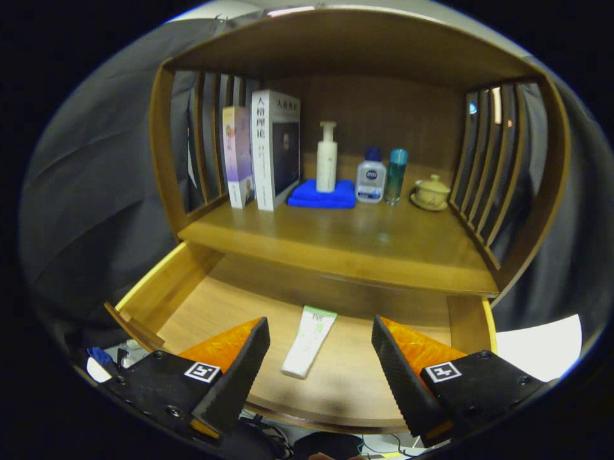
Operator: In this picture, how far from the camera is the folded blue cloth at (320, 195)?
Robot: 41.1 centimeters
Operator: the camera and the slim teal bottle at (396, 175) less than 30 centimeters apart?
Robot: No
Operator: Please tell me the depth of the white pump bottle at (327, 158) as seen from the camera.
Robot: 41.2 centimeters
